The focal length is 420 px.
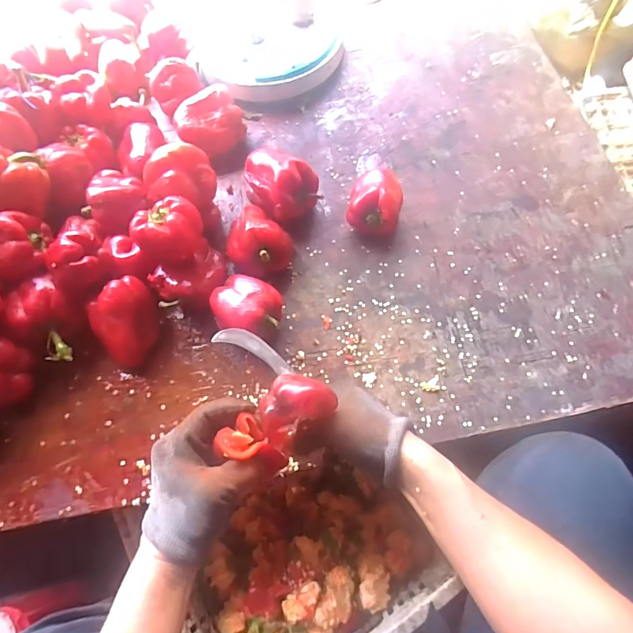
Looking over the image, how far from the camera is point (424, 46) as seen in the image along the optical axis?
73.2 cm

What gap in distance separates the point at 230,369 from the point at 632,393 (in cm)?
46.9

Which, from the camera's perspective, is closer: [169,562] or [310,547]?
[169,562]

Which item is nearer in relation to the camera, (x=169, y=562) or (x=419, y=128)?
(x=169, y=562)

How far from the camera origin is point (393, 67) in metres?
0.715

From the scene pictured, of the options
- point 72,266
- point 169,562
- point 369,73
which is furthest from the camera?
point 369,73

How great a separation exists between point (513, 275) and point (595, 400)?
0.578 ft

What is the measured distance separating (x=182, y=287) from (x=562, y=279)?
18.77 inches

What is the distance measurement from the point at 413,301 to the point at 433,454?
218 mm

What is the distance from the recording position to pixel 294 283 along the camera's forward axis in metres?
0.559

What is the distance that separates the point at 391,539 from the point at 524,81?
744 mm

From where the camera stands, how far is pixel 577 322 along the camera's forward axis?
20.55 inches

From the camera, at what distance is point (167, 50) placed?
674mm

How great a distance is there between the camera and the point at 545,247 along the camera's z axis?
1.864 feet

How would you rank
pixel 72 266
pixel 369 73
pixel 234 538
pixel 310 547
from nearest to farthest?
pixel 72 266
pixel 310 547
pixel 234 538
pixel 369 73

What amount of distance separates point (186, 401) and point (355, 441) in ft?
0.751

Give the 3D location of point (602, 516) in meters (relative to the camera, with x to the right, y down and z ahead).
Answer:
(0.237, 0.165, 0.349)

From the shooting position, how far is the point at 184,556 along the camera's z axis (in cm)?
32.2

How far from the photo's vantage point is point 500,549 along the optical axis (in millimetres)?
326

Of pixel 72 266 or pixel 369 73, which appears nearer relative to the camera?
pixel 72 266

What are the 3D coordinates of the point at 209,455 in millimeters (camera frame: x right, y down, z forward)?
(-90, 116, 353)

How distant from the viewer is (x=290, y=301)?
0.551m

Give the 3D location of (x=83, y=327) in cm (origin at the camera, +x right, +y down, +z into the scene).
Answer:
(-28.5, 1.3, 51.6)
